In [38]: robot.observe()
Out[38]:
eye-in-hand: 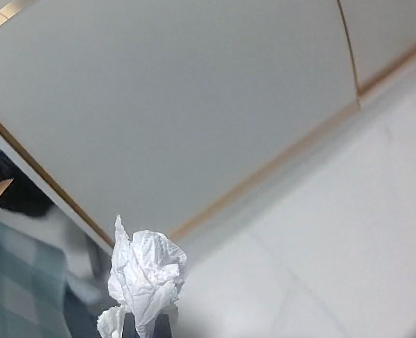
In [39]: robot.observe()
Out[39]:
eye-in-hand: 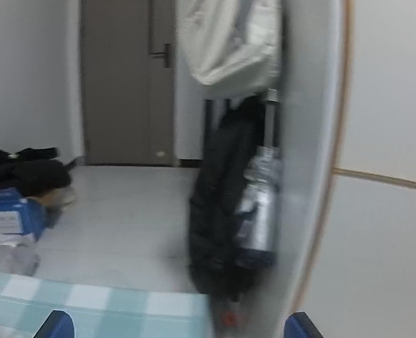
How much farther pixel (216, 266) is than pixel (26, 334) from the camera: 22.8 cm.
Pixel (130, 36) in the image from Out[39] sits 233.9 cm from the camera.
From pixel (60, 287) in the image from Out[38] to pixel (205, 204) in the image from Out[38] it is 37.4 cm.
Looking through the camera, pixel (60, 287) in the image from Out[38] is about 53.3 cm away.
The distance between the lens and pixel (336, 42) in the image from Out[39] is 33.4 cm.
